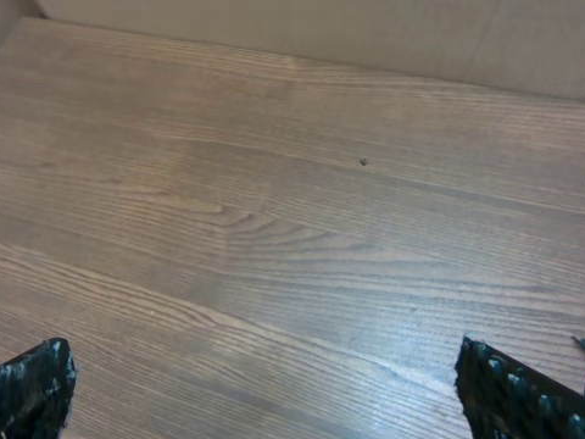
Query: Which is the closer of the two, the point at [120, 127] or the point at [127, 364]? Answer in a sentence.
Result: That's the point at [127, 364].
